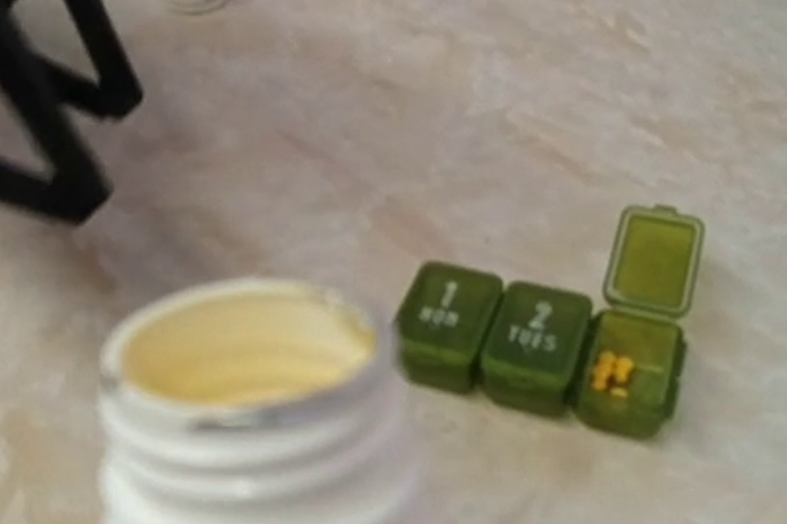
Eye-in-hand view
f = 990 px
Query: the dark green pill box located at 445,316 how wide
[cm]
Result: Looks like 2.8 cm.
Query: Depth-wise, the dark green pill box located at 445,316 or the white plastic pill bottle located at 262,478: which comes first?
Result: The white plastic pill bottle, it seems.
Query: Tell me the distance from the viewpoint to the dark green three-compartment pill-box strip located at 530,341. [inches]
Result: 11.5 in.
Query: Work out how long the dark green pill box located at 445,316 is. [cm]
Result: It measures roughly 4.0 cm.
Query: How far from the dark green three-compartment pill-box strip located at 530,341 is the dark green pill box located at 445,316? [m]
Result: Straight line: 0.028 m.
